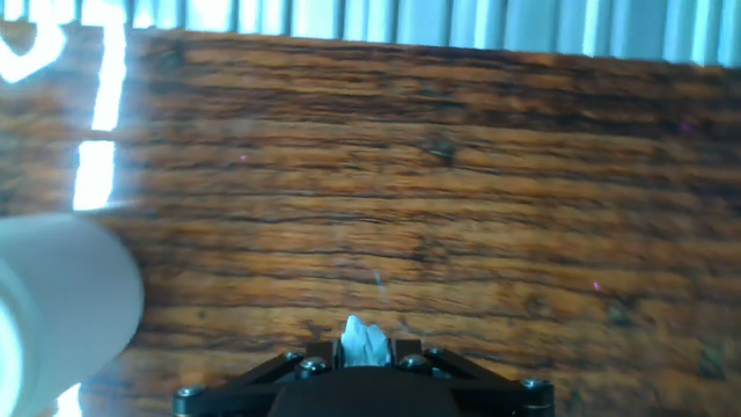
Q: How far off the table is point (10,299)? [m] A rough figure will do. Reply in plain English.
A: Its height is 0.14 m.
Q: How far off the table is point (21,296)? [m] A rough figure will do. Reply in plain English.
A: It's 0.13 m up.
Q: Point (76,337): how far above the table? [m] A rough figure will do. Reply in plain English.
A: Its height is 0.09 m.
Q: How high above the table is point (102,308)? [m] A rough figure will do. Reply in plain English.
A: It's 0.06 m up.
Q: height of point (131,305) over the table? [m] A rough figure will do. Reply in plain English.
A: It's 0.02 m up.
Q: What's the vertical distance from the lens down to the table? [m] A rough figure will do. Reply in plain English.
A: The camera is at 0.40 m.
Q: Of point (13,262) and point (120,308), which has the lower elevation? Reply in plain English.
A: It's point (120,308).
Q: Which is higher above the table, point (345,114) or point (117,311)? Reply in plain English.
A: Point (117,311) is higher.
